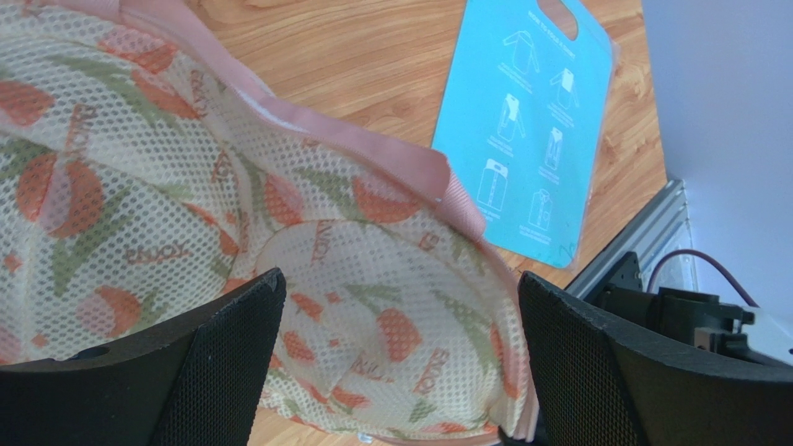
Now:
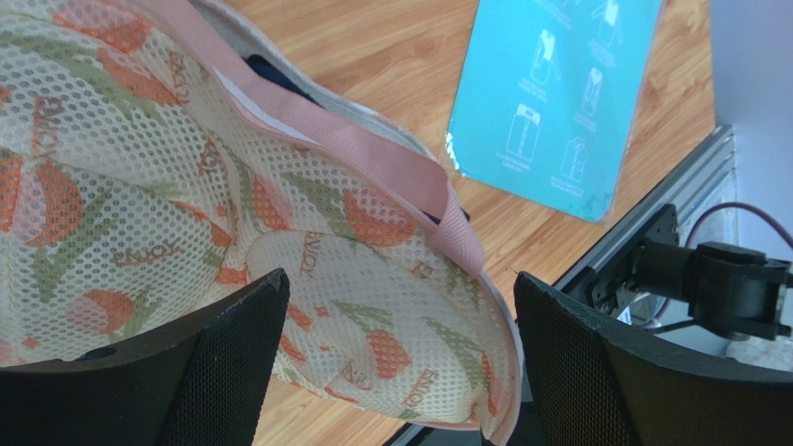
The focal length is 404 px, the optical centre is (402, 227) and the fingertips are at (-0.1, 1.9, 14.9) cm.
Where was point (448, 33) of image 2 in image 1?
[422, 95]
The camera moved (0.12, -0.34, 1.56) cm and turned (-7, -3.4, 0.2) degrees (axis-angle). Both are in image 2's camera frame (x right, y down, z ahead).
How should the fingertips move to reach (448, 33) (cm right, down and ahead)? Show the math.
Match in image 1: (422, 95)
Lens distortion: small
Corrected for the turn = (422, 95) rotated by (7, 3.4, -0.2) degrees = (447, 37)
Disparity in y = 37 − 33 = 4 px, too small to triangulate
Depth by eye ≈ 30.0 cm
Right of the camera = (x − centre x) × depth / focal length = (448 − 402) × 30.0 / 404 = 3.4 cm
Down from the camera = (y − centre y) × depth / focal length = (33 − 227) × 30.0 / 404 = -14.4 cm
Offset = (right, down, depth) − fingertips = (3.4, -14.4, 30.0) − (-0.1, 1.9, 14.9) = (3.5, -16.3, 15.1) cm
Is that point where the fingertips would close? no
